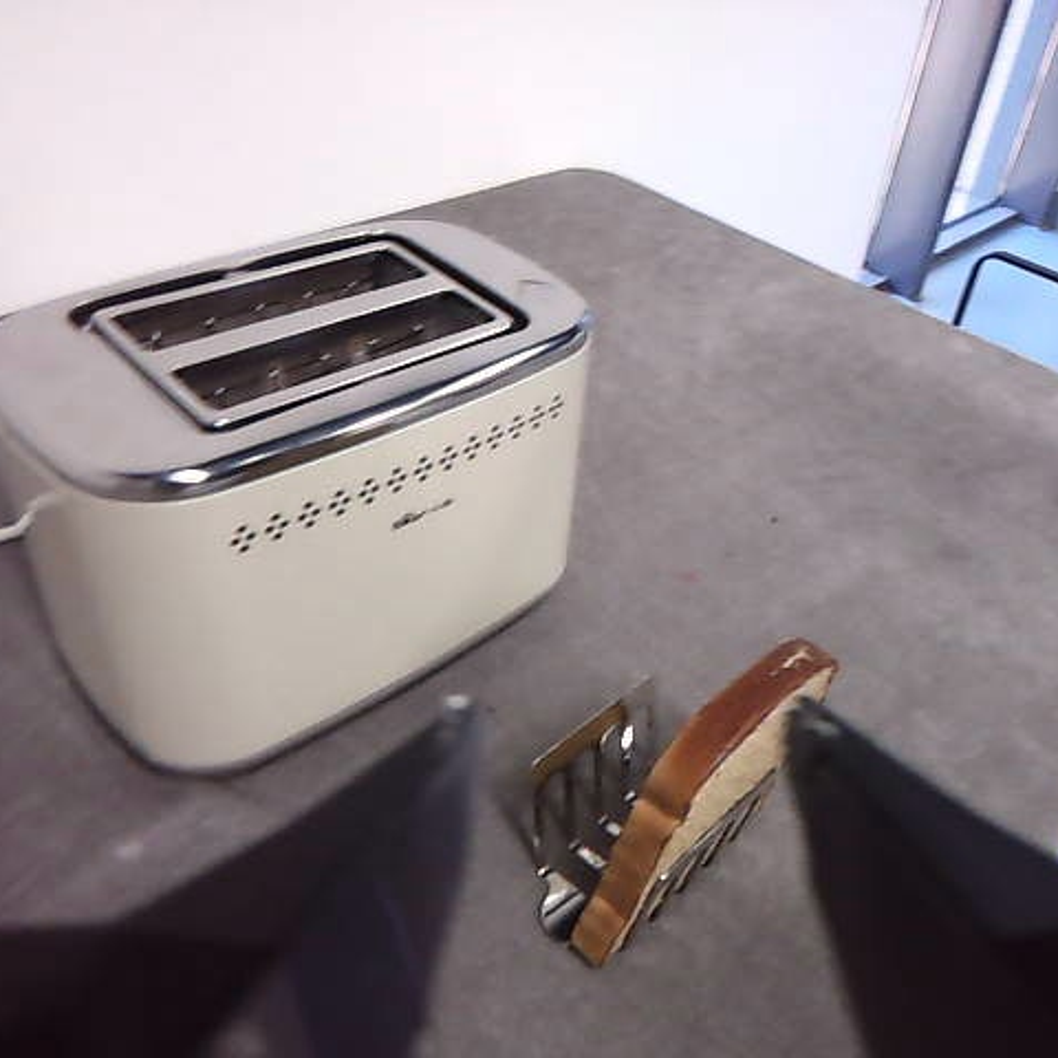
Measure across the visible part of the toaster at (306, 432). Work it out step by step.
Actual span ≈ 21.9 cm
Endpoints: (249, 254), (389, 690)
Span in pixels = √((389 − 249)² + (690 − 254)²) = 458 px
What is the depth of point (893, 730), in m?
0.538
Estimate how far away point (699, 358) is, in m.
0.827
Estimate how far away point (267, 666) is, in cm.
42.3
